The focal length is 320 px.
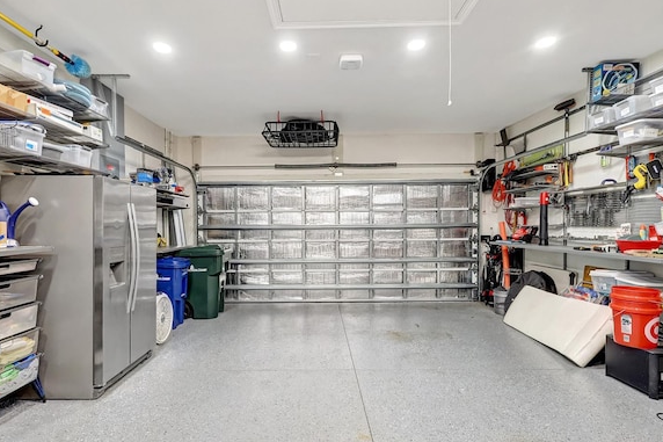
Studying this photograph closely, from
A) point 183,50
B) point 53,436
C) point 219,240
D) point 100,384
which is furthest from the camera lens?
point 219,240

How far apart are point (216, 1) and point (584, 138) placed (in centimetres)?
427

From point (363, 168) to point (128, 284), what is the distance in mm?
4105

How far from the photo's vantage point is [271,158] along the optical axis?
5.74 meters

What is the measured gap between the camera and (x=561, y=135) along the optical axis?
4357 mm

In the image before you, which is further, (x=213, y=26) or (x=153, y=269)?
(x=153, y=269)

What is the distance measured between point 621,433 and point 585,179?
292 centimetres

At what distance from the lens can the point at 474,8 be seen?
7.83ft

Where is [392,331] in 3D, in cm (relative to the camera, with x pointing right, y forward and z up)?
(76, 407, -139)

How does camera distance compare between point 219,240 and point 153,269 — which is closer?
point 153,269

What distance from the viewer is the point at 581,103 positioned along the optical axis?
4038mm

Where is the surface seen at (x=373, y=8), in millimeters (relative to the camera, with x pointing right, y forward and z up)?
(295, 2334, 1512)

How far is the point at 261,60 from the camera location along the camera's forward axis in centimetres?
306

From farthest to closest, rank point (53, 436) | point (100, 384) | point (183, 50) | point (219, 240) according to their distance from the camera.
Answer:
point (219, 240) > point (183, 50) > point (100, 384) > point (53, 436)

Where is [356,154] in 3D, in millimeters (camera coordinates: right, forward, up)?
(428, 5771, 1171)

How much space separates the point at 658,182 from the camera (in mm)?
3049

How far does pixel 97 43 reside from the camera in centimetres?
269

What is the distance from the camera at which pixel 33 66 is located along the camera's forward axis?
7.18 ft

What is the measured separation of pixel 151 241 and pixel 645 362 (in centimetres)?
433

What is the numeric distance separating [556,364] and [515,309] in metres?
1.34

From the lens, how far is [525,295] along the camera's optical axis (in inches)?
174

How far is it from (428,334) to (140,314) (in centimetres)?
316
